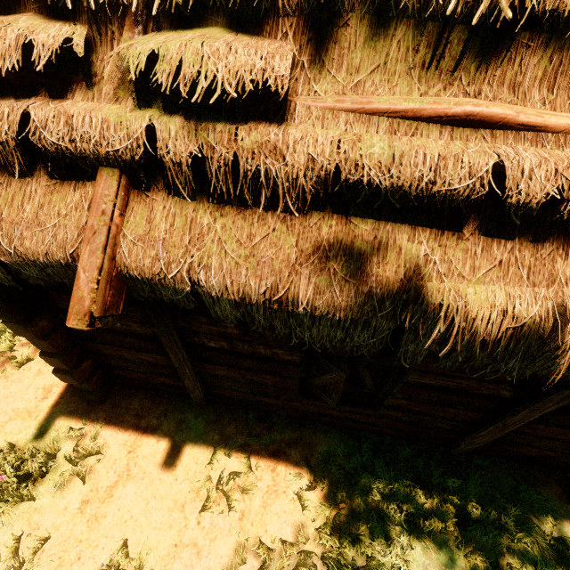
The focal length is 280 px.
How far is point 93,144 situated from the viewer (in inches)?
70.7

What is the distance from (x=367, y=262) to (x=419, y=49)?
1356 millimetres

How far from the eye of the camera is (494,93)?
5.74 feet

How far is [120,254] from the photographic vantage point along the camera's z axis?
1905 mm

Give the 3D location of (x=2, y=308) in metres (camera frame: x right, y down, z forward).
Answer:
(-2.89, 0.24, 2.91)

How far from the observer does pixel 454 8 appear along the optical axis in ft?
5.51

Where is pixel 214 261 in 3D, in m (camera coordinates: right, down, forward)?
(-0.47, -0.16, 1.88)

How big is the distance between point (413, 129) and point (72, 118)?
7.08 feet

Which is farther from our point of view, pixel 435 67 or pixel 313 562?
pixel 313 562

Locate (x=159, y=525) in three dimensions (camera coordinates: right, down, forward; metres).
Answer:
(-1.61, 3.11, 3.68)

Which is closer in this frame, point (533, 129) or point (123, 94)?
point (533, 129)

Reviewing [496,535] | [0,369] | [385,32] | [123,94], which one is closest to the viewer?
[385,32]

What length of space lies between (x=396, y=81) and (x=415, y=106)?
0.26 meters

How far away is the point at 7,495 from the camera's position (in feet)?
12.1

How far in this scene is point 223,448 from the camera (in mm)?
4305

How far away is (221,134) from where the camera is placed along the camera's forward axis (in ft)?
5.62

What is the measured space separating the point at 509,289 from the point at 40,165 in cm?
324

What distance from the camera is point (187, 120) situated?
1.74 metres

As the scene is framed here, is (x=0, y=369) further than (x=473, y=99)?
Yes

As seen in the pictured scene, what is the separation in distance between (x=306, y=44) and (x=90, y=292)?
2.12m

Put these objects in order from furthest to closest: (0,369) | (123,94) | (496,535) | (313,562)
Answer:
(0,369)
(496,535)
(313,562)
(123,94)

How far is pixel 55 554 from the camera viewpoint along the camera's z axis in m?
3.46

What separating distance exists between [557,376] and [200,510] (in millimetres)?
4241
